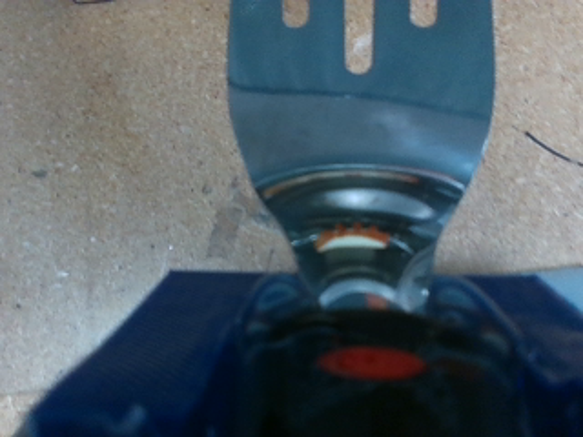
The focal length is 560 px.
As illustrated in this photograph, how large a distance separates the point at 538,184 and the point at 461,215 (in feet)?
0.11

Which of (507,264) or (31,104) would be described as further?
(31,104)

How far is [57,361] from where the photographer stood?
24.1 cm

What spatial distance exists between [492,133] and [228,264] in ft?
0.42

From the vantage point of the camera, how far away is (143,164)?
9.90 inches

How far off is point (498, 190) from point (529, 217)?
0.66 inches

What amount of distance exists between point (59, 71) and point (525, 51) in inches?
8.33

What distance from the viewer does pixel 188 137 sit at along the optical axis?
0.826 feet

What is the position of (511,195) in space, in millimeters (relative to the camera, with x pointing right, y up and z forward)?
(89, 9, 237)

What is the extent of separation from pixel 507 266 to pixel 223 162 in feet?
0.42

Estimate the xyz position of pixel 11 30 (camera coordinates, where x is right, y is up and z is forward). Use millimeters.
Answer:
(-138, 90, 267)

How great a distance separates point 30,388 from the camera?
240mm

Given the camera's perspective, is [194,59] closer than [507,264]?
No

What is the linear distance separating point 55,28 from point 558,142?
23.4cm

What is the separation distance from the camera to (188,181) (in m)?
0.25

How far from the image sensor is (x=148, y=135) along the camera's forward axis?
25.3 centimetres

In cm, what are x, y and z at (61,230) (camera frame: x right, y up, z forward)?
(-10.7, -0.6, 24.9)

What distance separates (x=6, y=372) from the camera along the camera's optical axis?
9.51 inches

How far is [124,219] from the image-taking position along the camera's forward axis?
24.8cm

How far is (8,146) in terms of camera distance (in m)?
0.26

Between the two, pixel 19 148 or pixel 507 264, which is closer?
pixel 507 264
